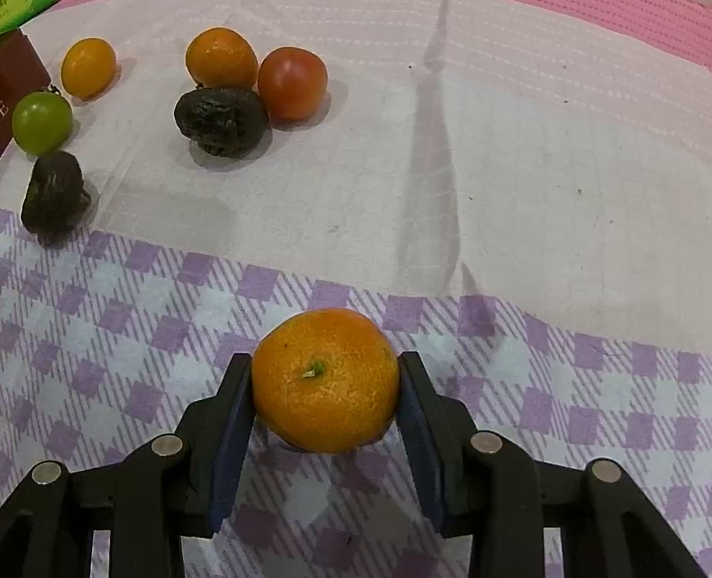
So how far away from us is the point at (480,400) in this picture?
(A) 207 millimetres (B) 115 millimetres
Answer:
B
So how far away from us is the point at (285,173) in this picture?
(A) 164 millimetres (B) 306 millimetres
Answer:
A
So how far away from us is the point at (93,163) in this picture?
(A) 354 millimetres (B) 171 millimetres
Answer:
B
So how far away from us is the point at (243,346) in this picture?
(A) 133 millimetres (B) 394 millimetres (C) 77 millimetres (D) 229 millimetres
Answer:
A
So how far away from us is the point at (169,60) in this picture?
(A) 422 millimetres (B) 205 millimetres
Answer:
B
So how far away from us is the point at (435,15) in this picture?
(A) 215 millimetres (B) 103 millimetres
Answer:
A
